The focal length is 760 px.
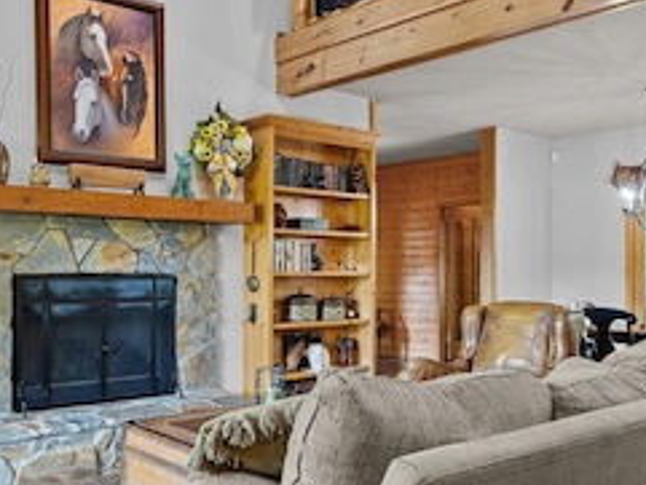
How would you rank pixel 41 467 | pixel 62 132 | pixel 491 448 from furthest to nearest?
pixel 62 132 → pixel 41 467 → pixel 491 448

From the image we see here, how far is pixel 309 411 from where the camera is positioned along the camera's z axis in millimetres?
1767

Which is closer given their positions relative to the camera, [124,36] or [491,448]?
[491,448]

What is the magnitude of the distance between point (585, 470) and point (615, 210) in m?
6.43

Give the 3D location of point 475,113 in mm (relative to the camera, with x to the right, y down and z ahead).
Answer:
(1319, -1115, 6934)

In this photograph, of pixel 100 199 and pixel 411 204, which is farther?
pixel 411 204

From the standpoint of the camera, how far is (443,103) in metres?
6.48

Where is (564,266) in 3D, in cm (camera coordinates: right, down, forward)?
(249, 28, 818)

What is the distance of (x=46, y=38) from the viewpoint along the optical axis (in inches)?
182

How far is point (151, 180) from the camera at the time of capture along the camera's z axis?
5.14 m

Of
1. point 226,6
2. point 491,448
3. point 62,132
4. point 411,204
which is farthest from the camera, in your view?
point 411,204

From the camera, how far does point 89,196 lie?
14.7 feet

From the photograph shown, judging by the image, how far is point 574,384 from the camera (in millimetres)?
2258

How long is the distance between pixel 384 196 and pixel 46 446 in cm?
590

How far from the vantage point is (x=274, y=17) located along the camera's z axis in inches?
235

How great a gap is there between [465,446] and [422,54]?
3.64 m

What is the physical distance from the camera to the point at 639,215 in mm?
7643

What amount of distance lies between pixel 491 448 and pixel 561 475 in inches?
10.2

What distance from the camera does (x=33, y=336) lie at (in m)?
4.44

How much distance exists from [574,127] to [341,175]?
113 inches

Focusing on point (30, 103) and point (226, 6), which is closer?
point (30, 103)

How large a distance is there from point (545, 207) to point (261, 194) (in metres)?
3.90

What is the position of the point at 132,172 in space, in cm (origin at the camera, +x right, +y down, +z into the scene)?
(-126, -45, 497)
